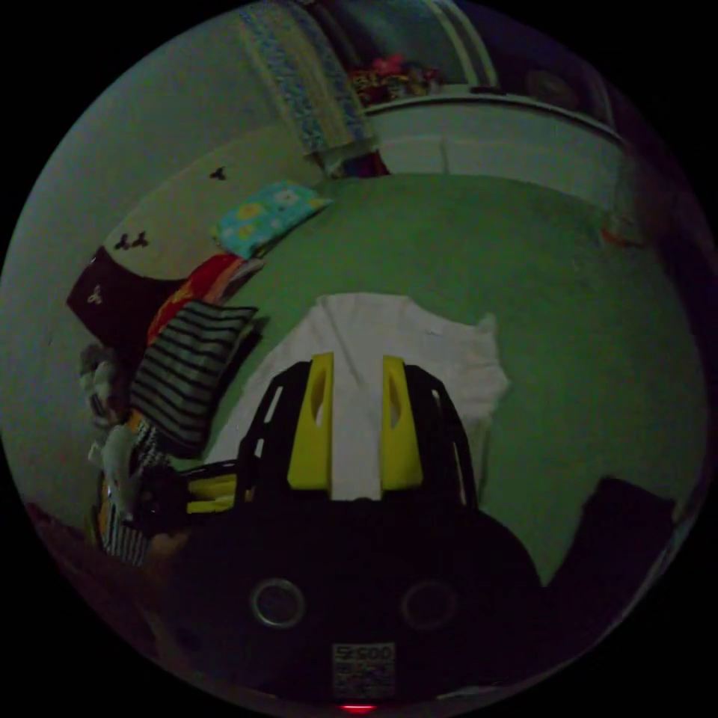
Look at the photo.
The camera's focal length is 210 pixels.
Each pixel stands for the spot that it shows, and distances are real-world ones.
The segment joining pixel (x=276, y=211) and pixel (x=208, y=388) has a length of 0.89 meters.
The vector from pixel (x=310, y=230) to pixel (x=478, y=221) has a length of 0.66 meters.
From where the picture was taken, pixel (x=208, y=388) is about 0.40 meters away.
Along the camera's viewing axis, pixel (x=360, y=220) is 0.69 meters out.
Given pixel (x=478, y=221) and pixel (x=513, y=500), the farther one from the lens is pixel (x=478, y=221).
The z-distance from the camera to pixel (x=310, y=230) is 0.79 meters.
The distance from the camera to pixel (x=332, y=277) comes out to 0.53 meters.
